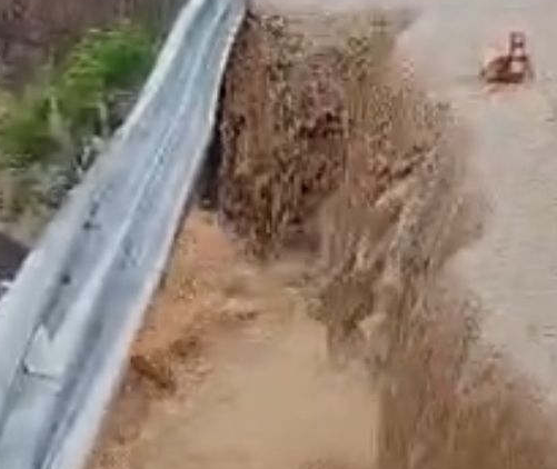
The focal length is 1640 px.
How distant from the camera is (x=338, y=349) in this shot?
670 cm

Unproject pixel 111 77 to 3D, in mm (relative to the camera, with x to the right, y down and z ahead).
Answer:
(-1173, -1110, 11662)

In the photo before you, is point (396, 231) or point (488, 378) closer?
point (488, 378)

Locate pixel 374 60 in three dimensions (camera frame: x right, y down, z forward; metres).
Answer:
(0.54, -0.98, 9.25)

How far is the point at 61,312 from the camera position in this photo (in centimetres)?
501

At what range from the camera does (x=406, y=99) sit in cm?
823

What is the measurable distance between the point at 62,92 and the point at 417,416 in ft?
23.0

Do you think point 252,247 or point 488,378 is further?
point 252,247

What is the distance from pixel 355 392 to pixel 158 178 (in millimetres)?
1432

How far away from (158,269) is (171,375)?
1.44 feet

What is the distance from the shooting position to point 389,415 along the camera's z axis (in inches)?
219

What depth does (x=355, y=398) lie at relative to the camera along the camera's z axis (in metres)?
6.19

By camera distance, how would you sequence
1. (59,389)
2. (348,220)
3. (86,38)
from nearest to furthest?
(59,389) → (348,220) → (86,38)

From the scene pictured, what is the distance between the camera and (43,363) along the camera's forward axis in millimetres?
4626

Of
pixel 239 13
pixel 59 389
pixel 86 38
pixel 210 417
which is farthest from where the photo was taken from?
pixel 86 38

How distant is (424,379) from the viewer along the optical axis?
5.31 m

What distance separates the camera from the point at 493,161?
7013 mm

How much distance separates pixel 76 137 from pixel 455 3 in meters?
2.71

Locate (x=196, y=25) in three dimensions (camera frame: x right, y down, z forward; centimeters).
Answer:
(-43, -110, 861)

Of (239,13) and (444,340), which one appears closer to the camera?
(444,340)

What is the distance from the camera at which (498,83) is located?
8.36 m

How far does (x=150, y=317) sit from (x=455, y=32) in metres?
3.91

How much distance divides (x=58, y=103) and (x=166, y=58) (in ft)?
12.0
